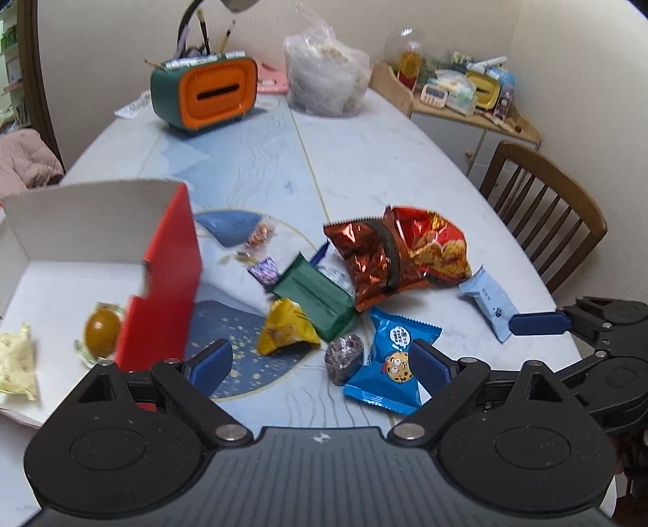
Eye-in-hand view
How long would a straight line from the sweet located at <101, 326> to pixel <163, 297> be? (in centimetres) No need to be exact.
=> 9
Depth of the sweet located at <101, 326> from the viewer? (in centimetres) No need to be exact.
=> 21
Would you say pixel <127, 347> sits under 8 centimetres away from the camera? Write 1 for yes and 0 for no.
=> 0
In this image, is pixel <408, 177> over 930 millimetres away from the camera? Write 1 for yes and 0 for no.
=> 0
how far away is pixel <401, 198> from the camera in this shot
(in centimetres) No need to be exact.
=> 44
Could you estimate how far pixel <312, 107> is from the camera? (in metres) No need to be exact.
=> 0.62
